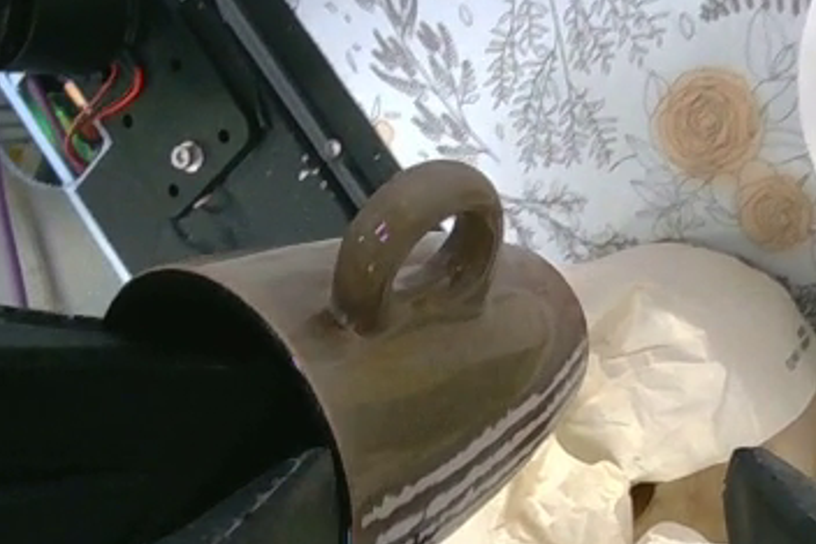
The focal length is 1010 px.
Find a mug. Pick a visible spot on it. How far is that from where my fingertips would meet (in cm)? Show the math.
Where the fingertips would meet: pixel (532, 463), depth ~ 14.9 cm
Mug: pixel (436, 346), depth ~ 16.8 cm
Ahead = object depth - fingertip depth = 16.8 - 14.9 = 1.9 cm
Right of the fingertips ~ -1.6 cm
Down from the fingertips ~ -1.7 cm
Distance = sqrt(ahead**2 + right**2 + down**2) = sqrt(1.9**2 + (-1.6)**2 + (-1.7)**2) = 3.0 cm
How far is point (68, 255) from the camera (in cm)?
50.7
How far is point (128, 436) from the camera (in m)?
0.17
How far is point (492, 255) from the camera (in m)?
0.17
